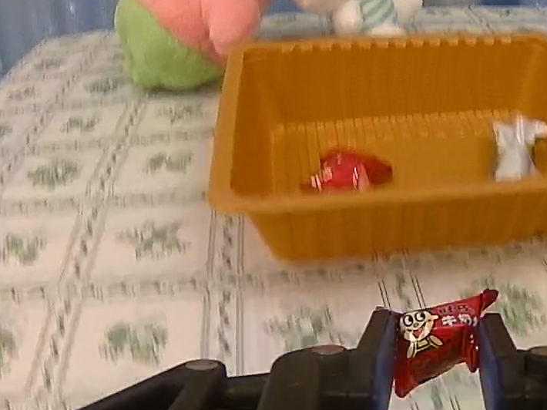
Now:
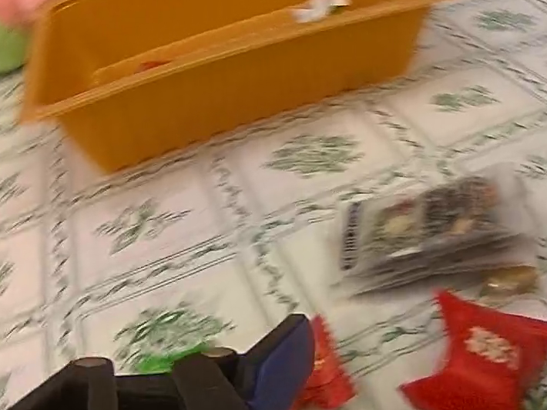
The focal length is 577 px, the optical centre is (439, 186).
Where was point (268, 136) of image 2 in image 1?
[455, 269]
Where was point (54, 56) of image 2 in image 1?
[243, 115]
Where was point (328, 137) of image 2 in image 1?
[513, 288]
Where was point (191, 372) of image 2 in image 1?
on the gripper
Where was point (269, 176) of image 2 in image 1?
hidden
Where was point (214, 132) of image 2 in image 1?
[400, 250]
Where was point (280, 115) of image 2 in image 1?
[468, 247]
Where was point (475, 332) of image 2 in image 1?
out of view
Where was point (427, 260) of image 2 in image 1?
out of view
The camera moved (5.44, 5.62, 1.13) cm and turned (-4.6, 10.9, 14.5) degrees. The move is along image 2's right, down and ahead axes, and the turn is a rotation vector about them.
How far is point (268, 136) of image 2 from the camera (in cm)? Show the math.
Same point in image 1: (455, 269)
Lens distortion: too large to triangulate
Estimated depth ~ 32.9 cm
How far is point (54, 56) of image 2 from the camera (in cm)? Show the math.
Same point in image 1: (243, 115)
Lens distortion: too large to triangulate
Estimated depth ~ 32.3 cm
